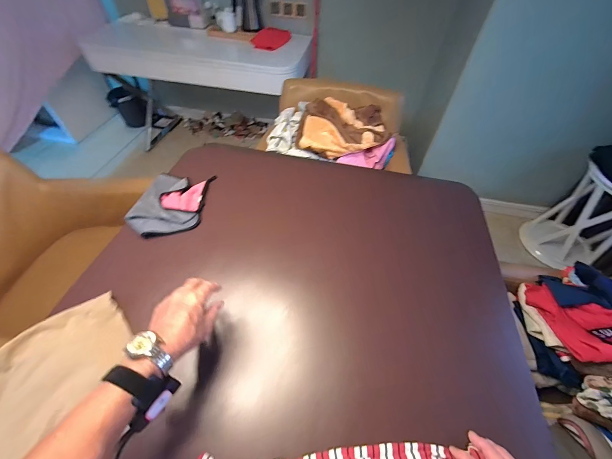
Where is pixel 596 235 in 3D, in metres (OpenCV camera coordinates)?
(1.653, 0.035, 1.509)

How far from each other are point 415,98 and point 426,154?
0.427m

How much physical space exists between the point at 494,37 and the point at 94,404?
1.942 metres

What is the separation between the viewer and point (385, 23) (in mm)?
1817

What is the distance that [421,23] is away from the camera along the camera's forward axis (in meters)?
1.687

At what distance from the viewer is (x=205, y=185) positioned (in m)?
0.786

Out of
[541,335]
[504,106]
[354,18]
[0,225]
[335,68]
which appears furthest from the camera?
[335,68]

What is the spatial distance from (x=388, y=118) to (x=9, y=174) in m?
1.515

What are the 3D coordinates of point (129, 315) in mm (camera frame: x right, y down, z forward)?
(-360, 176, 540)

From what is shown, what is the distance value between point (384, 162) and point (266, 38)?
1.285m

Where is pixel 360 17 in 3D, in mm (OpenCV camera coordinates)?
(384, -1496, 1868)

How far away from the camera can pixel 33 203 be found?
994 millimetres

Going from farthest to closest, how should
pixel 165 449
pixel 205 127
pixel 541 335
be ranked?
pixel 205 127, pixel 541 335, pixel 165 449

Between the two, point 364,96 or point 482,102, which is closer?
point 364,96

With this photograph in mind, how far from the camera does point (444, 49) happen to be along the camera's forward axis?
5.476 ft

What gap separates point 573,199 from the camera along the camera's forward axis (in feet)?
4.918

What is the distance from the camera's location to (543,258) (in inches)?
64.58

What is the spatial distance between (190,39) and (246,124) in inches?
28.79

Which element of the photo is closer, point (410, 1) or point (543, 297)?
point (543, 297)

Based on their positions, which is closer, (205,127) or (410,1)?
(410,1)

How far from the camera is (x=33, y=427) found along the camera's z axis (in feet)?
1.338

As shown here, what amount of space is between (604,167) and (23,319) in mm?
2581

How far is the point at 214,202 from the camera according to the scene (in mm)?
786
